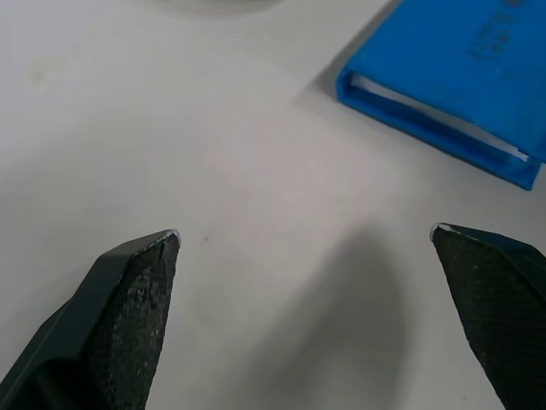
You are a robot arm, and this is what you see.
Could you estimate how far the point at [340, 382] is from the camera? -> 10.2cm
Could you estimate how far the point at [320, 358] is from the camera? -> 10.6cm
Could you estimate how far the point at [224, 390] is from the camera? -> 9.9cm
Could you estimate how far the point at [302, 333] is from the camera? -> 10.9cm
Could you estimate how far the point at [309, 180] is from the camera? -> 13.8cm
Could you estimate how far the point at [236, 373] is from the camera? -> 10.2cm
